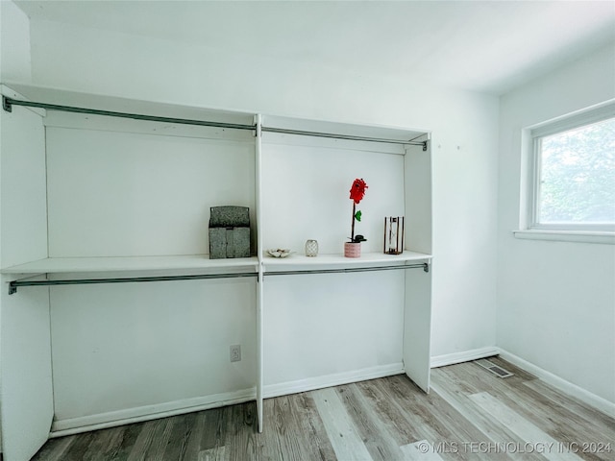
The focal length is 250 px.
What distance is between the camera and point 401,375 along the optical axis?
2041 millimetres

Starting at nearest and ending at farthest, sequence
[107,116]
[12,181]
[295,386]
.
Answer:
[12,181]
[107,116]
[295,386]

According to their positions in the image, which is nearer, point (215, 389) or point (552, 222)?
point (215, 389)

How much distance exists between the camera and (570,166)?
1868 millimetres

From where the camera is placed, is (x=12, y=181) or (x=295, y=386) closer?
(x=12, y=181)

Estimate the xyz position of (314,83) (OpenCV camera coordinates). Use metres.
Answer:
(0.05, -1.05, 1.79)

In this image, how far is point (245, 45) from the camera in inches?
62.6

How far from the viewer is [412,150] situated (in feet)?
6.18

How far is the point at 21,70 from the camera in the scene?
52.1 inches

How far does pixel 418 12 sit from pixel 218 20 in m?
1.08

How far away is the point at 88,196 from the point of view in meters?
1.45

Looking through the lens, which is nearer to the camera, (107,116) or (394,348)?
(107,116)

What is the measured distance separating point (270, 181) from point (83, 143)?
1.07m

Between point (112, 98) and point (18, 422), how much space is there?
1611mm

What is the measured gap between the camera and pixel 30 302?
1288mm

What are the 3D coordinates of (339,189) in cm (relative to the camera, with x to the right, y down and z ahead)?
(24, -30, 186)

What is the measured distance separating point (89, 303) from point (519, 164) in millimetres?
3259

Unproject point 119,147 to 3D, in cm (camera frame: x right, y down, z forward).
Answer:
(-110, -49, 148)

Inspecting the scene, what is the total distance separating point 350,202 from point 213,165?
0.98 m

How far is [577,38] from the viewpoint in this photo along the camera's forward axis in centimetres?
154

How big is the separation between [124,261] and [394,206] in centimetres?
182

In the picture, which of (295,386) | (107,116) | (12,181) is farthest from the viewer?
(295,386)

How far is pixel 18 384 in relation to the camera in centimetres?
120
